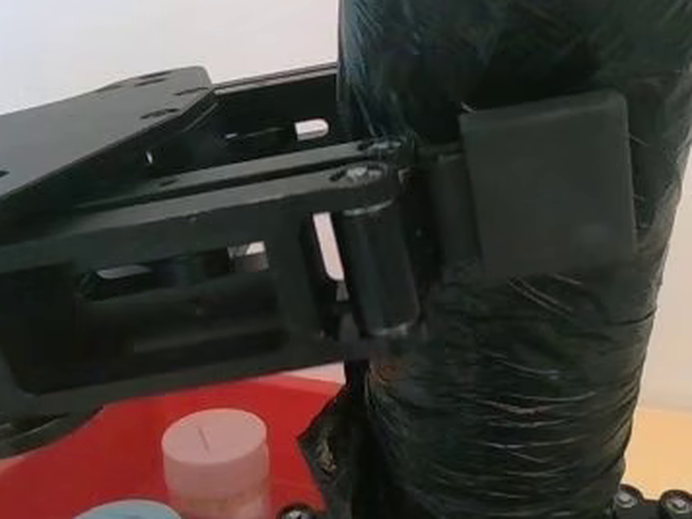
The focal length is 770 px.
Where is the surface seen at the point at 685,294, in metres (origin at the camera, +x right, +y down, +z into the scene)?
(0.208, 0.021, 0.450)

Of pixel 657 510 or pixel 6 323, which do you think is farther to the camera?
pixel 657 510

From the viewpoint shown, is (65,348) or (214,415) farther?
(214,415)

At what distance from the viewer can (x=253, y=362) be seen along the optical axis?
82 millimetres

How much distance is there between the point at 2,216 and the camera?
0.265ft

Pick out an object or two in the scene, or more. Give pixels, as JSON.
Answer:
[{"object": "garbage bag", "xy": [533, 391]}]

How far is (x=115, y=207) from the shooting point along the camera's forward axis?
0.275ft

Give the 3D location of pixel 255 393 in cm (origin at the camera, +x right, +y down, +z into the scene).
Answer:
(-5.3, 8.0, 46.7)

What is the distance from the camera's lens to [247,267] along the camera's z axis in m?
0.08

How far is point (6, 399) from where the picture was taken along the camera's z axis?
0.08 m

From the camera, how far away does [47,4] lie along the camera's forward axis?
0.54 metres

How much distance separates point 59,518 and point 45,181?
0.38m

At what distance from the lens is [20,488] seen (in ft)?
1.29

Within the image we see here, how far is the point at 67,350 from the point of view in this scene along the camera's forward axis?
0.277ft

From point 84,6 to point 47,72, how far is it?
0.182 ft

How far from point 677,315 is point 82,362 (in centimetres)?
43.8

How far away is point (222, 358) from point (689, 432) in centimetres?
39.7
